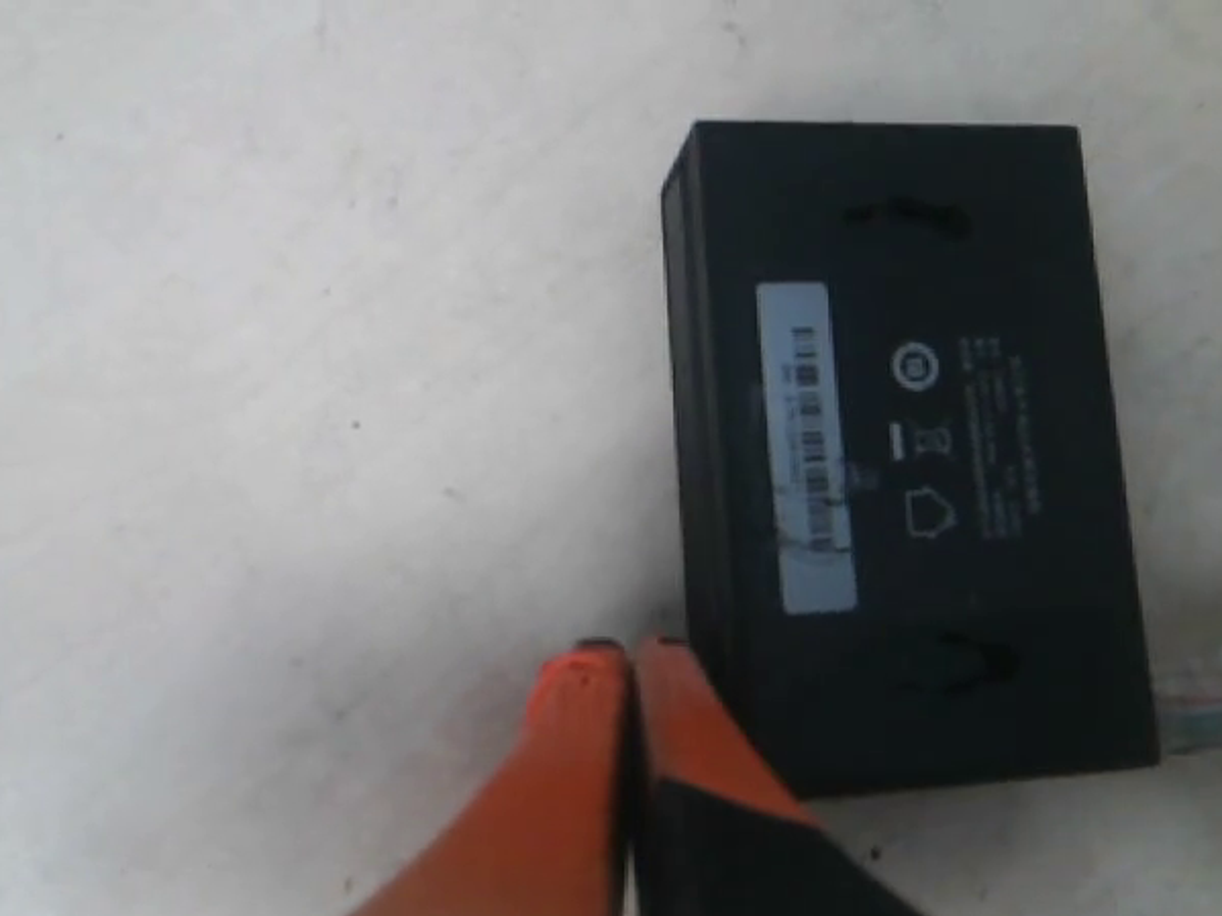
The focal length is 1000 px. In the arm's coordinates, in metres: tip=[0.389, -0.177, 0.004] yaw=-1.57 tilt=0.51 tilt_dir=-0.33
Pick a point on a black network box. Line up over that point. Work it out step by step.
Black network box: at (912, 572)
Going straight down, the gripper lands at: (610, 693)
Offset right in the image ≈ 0.032 m
Offset up in the image ≈ 0.017 m
Image right, in the arm's axes = (cos(yaw), sin(yaw)) = (cos(-1.57), sin(-1.57)) = (0.001, -1.000)
Image up, in the arm's axes = (-sin(yaw), cos(yaw)) = (1.000, 0.001)
Move = offset right × image right + offset up × image up = 0.032 × (0.001, -1.000) + 0.017 × (1.000, 0.001) = (0.017, -0.032) m
Target = tip + move = (0.389, -0.177) + (0.017, -0.032) = (0.406, -0.209) m
Length of the move = √(0.017² + (-0.032)²) = 0.036 m
Lined up before moving (within 0.02 m)? 0.036 ≥ 0.02, so no
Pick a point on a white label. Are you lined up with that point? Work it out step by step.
White label: at (802, 417)
Going straight down, the gripper lands at: (610, 693)
Offset right in the image ≈ 0.019 m
Offset up in the image ≈ 0.035 m
Image right, in the arm's axes = (cos(yaw), sin(yaw)) = (cos(-1.57), sin(-1.57)) = (0.001, -1.000)
Image up, in the arm's axes = (-sin(yaw), cos(yaw)) = (1.000, 0.001)
Move = offset right × image right + offset up × image up = 0.019 × (0.001, -1.000) + 0.035 × (1.000, 0.001) = (0.035, -0.019) m
Target = tip + move = (0.389, -0.177) + (0.035, -0.019) = (0.424, -0.196) m
Length of the move = √(0.035² + (-0.019)²) = 0.040 m
Lined up (within 0.02 m)? 0.040 ≥ 0.02, so no
